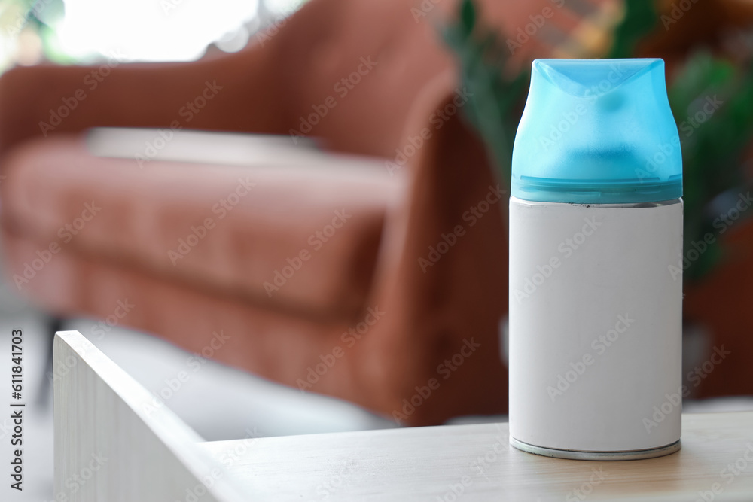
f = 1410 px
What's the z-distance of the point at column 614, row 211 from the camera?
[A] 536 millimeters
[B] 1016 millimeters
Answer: A
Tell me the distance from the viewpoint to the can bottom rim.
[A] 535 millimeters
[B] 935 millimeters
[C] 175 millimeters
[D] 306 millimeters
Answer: A
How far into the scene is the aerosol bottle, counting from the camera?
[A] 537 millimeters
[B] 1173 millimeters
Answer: A
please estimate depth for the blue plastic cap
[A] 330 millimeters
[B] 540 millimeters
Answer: B
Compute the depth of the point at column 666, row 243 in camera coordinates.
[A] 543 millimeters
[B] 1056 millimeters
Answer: A
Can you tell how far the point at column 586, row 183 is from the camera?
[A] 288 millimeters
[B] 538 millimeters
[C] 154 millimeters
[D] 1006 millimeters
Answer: B
